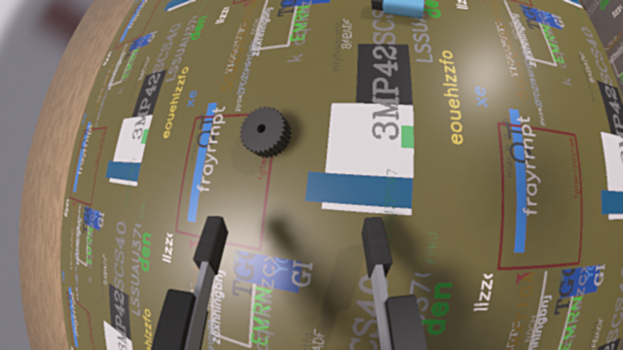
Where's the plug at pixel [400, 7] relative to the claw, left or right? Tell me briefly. The plug at pixel [400, 7]? right.
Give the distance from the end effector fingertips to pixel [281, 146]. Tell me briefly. Estimated at 6.0 cm.
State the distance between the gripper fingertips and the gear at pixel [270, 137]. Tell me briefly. Something like 6.2 cm.
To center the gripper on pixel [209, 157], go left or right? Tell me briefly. Easy: left.
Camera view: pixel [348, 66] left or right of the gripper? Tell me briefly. Right, that's it.
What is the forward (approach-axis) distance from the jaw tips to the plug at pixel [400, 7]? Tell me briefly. 12.4 cm forward.
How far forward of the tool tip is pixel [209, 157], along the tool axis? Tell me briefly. 6.8 cm more.
